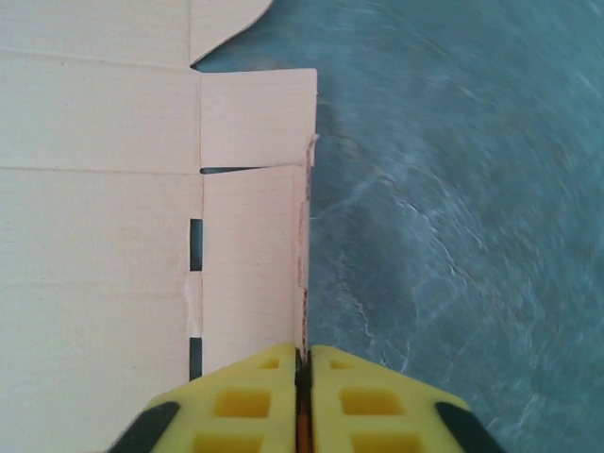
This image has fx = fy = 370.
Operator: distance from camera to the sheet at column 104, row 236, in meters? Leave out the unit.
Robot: 0.136
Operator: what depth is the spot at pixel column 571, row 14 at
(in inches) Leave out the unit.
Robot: 7.4
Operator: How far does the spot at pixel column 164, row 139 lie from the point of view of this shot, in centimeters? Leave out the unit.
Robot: 14.0
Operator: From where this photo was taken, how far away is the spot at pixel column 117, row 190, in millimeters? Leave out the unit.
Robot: 137
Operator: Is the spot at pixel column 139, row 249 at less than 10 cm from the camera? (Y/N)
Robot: N
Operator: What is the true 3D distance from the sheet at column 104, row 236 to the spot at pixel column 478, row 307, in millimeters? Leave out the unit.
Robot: 169
